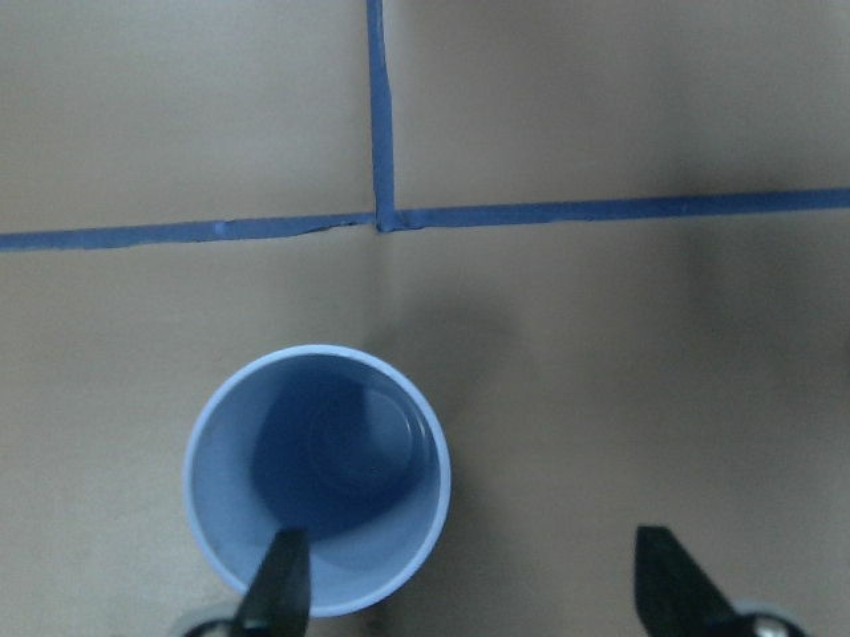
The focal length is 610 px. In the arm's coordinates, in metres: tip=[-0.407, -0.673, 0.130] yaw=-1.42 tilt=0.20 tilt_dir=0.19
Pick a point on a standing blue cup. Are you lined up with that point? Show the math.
Standing blue cup: at (316, 478)
Where the gripper would land: (458, 470)
Offset right in the image ≈ -0.063 m
Offset up in the image ≈ -0.002 m
Image right, in the arm's axes = (cos(yaw), sin(yaw)) = (cos(-1.42), sin(-1.42)) = (0.150, -0.989)
Image up, in the arm's axes = (-sin(yaw), cos(yaw)) = (0.989, 0.150)
Move = offset right × image right + offset up × image up = -0.063 × (0.150, -0.989) + (-0.002) × (0.989, 0.150) = (-0.011, 0.062) m
Target = tip + move = (-0.407, -0.673) + (-0.011, 0.062) = (-0.418, -0.611) m
Distance to move = √((-0.011)² + 0.062²) = 0.063 m
Lined up (within 0.02 m)? 0.063 ≥ 0.02, so no
